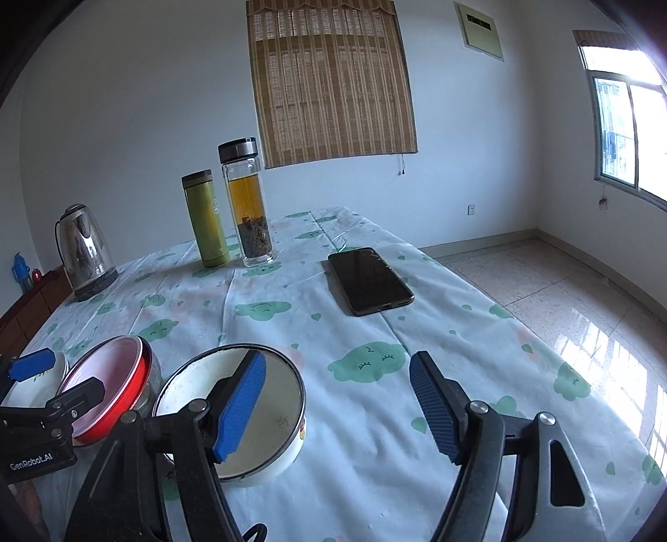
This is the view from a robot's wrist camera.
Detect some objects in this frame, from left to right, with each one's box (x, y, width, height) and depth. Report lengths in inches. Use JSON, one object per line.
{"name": "white bowl", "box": [153, 344, 153, 143], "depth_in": 6.1}
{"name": "green thermos bottle", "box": [182, 170, 49, 98], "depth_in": 15.4}
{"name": "glass tea bottle", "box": [218, 138, 59, 129], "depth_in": 13.8}
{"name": "black smartphone", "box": [328, 248, 86, 68], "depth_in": 12.4}

